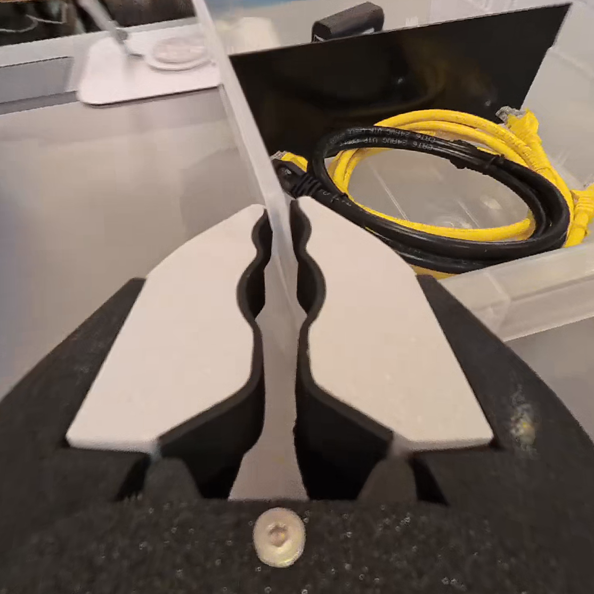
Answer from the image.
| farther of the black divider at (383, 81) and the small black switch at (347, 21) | The small black switch |
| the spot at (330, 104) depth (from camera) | 23.0 cm |
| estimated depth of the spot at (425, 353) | 7.9 cm |
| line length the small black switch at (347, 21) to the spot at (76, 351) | 28.1 cm |
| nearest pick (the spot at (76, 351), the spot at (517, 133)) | The spot at (76, 351) |
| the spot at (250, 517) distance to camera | 5.5 cm |
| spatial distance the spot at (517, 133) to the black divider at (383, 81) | 8.6 cm |
